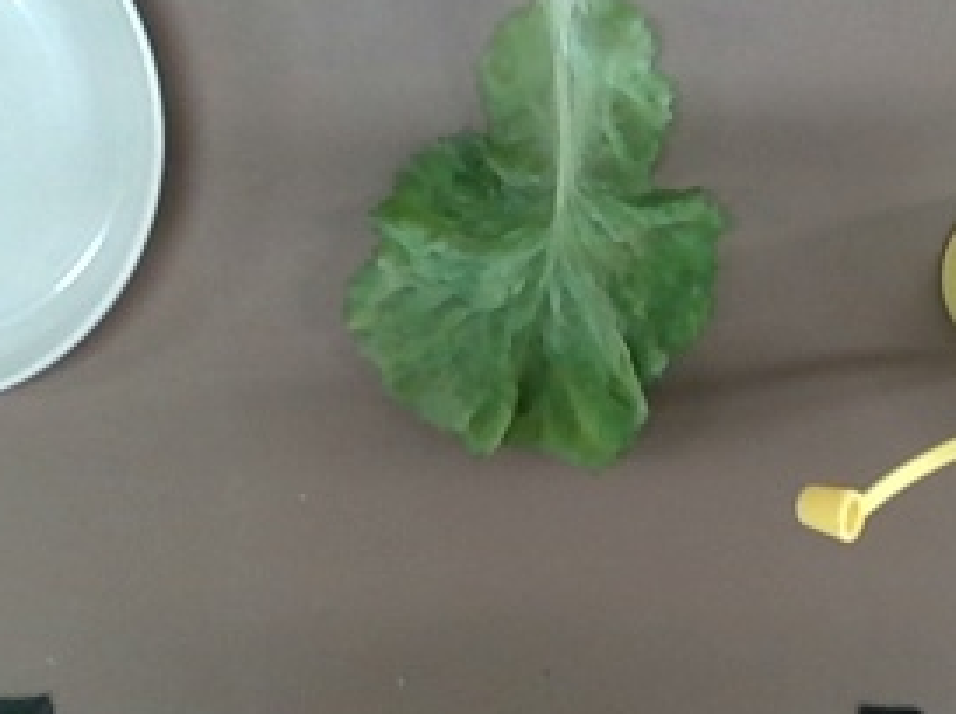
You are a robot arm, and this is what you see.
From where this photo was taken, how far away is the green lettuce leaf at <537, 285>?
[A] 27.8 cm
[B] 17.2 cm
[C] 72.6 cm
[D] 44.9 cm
[D]
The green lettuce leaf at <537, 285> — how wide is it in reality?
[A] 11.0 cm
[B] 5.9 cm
[A]
